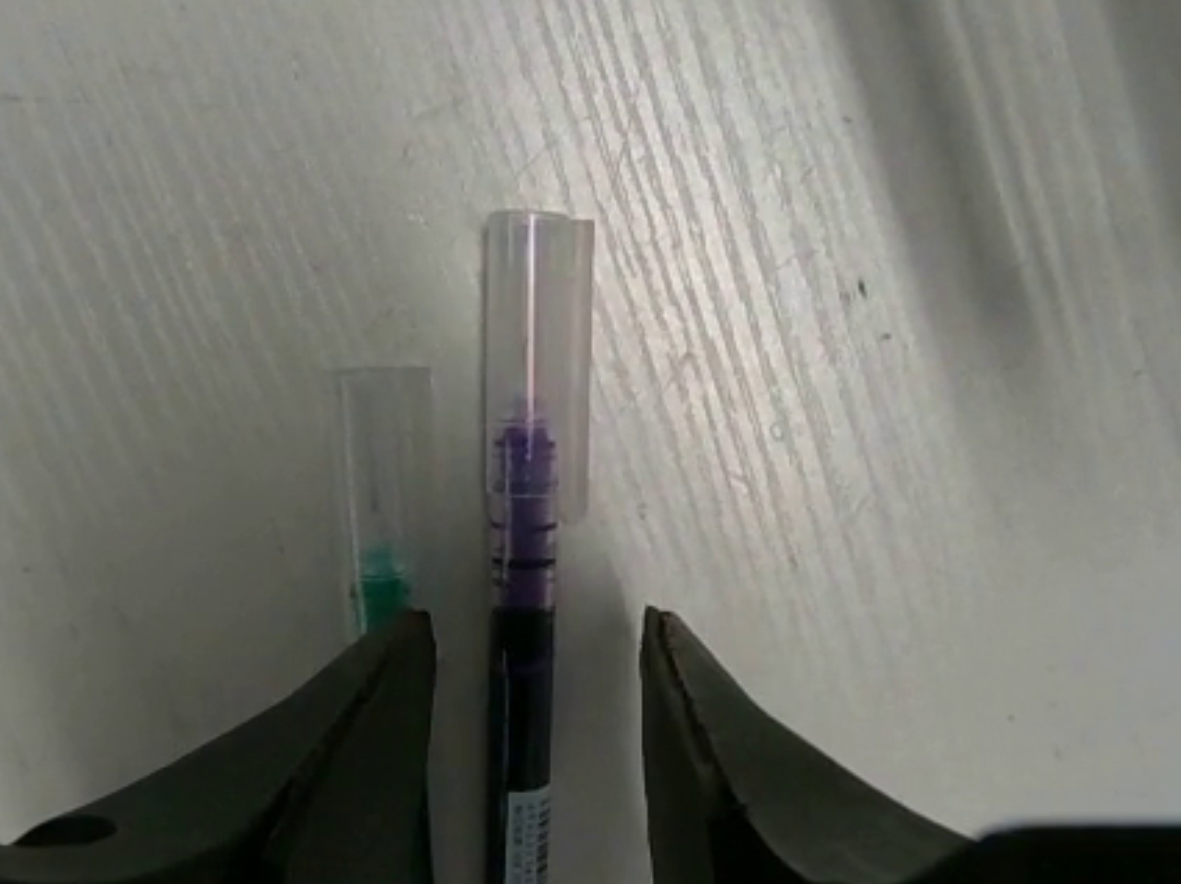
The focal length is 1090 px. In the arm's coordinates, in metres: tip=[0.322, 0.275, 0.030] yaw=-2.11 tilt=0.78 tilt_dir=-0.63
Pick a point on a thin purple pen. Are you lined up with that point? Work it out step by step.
Thin purple pen: at (526, 779)
Going straight down, the gripper lands at: (532, 622)
Gap right in the image ≈ -0.001 m
Gap up in the image ≈ -0.024 m
Image right, in the arm's axes = (cos(yaw), sin(yaw)) = (cos(-2.11), sin(-2.11)) = (-0.513, -0.858)
Image up, in the arm's axes = (-sin(yaw), cos(yaw)) = (0.858, -0.513)
Move = gap right * image right + gap up * image up = -0.001 * (-0.513, -0.858) + (-0.024) * (0.858, -0.513) = (-0.020, 0.013) m
Target = tip + move = (0.322, 0.275) + (-0.020, 0.013) = (0.302, 0.288) m
Distance to move = sqrt((-0.020)^2 + 0.013^2) = 0.024 m
Lined up (within 0.02 m)? 0.024 >= 0.02, so no
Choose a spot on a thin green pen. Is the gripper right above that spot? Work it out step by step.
Thin green pen: at (382, 562)
Going straight down, the gripper lands at: (532, 622)
Gap right in the image ≈ -0.023 m
Gap up in the image ≈ 0.009 m
Image right, in the arm's axes = (cos(yaw), sin(yaw)) = (cos(-2.11), sin(-2.11)) = (-0.513, -0.858)
Image up, in the arm's axes = (-sin(yaw), cos(yaw)) = (0.858, -0.513)
Move = gap right * image right + gap up * image up = -0.023 * (-0.513, -0.858) + 0.009 * (0.858, -0.513) = (0.020, 0.015) m
Target = tip + move = (0.322, 0.275) + (0.020, 0.015) = (0.342, 0.290) m
Distance to move = sqrt(0.020^2 + 0.015^2) = 0.025 m
Lined up (within 0.02 m)? 0.025 >= 0.02, so no
